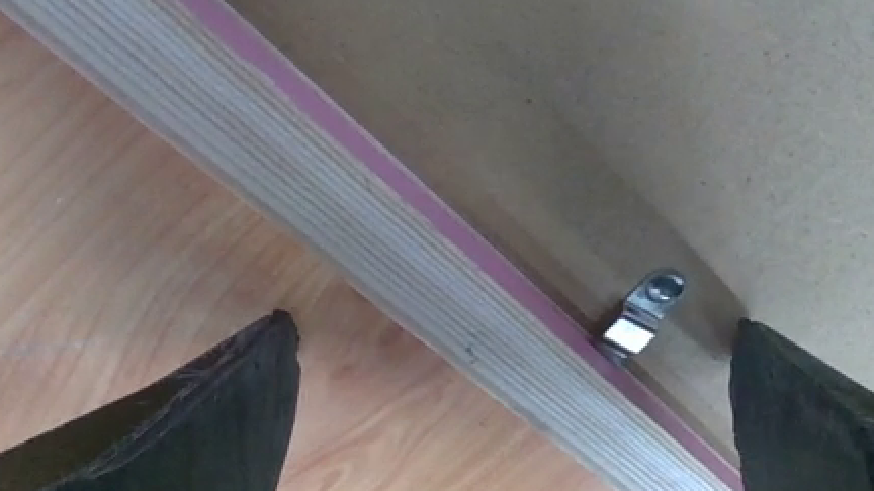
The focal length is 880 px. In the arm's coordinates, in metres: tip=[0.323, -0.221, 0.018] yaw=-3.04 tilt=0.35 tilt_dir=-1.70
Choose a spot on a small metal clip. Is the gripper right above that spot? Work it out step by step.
Small metal clip: at (656, 296)
Going straight down, the gripper lands at: (511, 337)
Error right in the picture ≈ 0.025 m
Error up in the picture ≈ 0.003 m
Picture right, in the arm's axes = (cos(yaw), sin(yaw)) = (cos(-3.04), sin(-3.04)) = (-0.995, -0.101)
Picture up, in the arm's axes = (-sin(yaw), cos(yaw)) = (0.101, -0.995)
Move = error right · picture right + error up · picture up = 0.025 · (-0.995, -0.101) + 0.003 · (0.101, -0.995) = (-0.025, -0.006) m
Target = tip + move = (0.323, -0.221) + (-0.025, -0.006) = (0.298, -0.227) m
Length of the move = √((-0.025)² + (-0.006)²) = 0.026 m
Lined up (within 0.02 m)? 0.026 ≥ 0.02, so no
